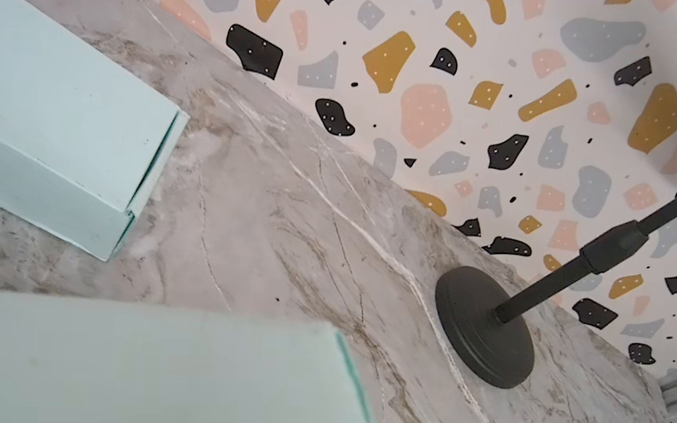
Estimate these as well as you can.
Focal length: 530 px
So which is further, pixel (561, 142) or pixel (191, 177)? Pixel (561, 142)
Which of these is closer to the viewer: pixel (617, 192) or pixel (147, 16)? Pixel (147, 16)
What's the camera's distance to pixel (606, 215)? 60.6 cm
What's the depth of pixel (676, 356) in this frame? 71.3 cm
Find the real distance, not the image one, between pixel (676, 356) and pixel (561, 142). 35.3 cm
